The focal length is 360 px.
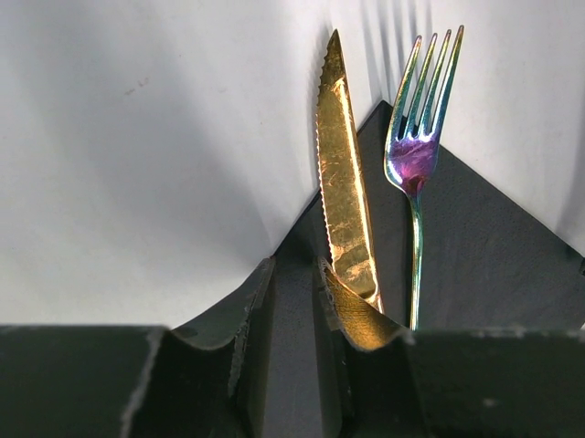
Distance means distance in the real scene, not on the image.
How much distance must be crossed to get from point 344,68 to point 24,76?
10.5 cm

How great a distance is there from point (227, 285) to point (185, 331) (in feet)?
0.275

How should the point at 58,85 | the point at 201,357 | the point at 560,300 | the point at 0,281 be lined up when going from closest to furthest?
the point at 201,357
the point at 58,85
the point at 0,281
the point at 560,300

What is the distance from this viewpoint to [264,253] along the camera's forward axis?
0.156m

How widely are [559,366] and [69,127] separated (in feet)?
0.464

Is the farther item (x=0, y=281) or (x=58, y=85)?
(x=0, y=281)

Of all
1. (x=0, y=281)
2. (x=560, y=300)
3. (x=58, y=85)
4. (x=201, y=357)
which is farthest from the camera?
(x=560, y=300)

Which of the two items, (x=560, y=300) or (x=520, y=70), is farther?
(x=560, y=300)

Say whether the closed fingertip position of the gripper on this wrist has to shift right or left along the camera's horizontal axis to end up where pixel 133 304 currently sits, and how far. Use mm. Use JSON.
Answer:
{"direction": "left", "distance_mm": 68}

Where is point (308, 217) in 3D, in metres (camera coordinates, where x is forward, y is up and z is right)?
(0.153, 0.002, 0.005)

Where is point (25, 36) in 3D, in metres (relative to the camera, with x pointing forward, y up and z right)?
(0.108, 0.056, -0.082)

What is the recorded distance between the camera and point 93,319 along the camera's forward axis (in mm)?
152

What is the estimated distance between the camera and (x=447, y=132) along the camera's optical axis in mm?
151

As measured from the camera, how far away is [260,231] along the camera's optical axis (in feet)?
0.497

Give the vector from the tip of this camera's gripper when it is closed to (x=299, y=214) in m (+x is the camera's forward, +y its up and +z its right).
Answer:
(0.003, 0.021, 0.003)

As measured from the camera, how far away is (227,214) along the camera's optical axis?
14.5 centimetres

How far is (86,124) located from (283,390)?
0.158 m

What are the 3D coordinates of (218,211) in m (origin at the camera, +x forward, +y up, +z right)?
(0.144, 0.004, -0.031)

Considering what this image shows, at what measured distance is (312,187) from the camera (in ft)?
0.487

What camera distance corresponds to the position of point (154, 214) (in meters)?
0.139

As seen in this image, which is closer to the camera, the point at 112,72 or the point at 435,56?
the point at 112,72

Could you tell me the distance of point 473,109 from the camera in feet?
0.491

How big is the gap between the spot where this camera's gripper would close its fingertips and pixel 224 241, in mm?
30

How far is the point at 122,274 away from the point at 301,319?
0.275 ft

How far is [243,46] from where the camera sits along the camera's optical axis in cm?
12.1

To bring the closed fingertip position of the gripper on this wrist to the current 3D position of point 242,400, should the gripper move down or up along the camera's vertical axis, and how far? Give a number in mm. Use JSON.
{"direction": "down", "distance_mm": 19}

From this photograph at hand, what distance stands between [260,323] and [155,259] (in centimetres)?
6.3
